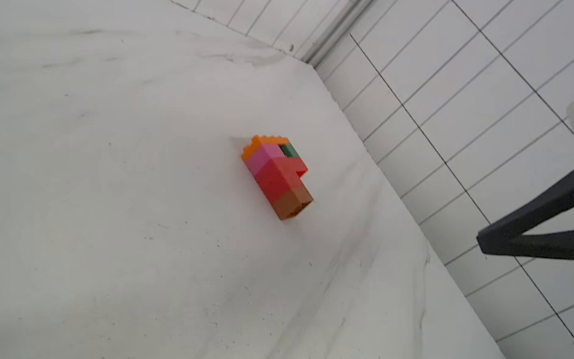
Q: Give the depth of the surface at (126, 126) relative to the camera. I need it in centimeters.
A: 36.1 centimeters
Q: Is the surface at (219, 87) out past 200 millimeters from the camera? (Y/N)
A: Y
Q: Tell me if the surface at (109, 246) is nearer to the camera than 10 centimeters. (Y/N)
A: N
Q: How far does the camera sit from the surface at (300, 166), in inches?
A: 19.3 inches
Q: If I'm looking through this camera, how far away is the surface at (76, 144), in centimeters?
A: 30.3 centimeters
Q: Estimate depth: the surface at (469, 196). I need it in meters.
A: 0.745 meters
